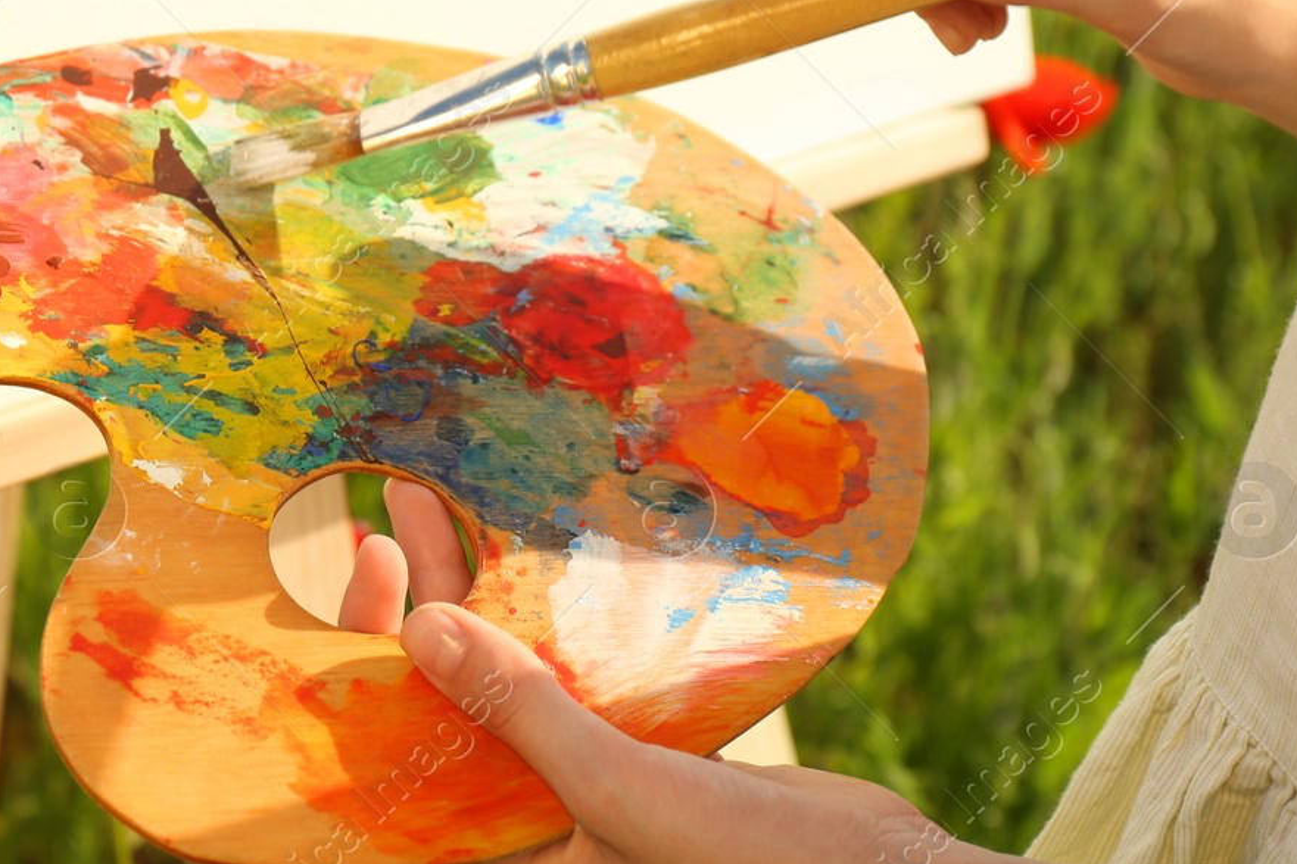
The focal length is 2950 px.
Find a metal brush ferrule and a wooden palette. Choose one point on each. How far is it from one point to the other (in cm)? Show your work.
Metal brush ferrule: pixel (482, 96), depth ~ 83.2 cm
Wooden palette: pixel (308, 353), depth ~ 84.8 cm
Offset across the image ~ 8.8 cm
Depth offset = 84.8 - 83.2 = 1.6 cm
Distance = sqrt(offset across the image**2 + depth offset**2) = sqrt(8.8**2 + 1.6**2) = 8.9 cm
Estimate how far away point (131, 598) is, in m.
0.770
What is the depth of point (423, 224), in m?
0.893
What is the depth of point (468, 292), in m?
0.872
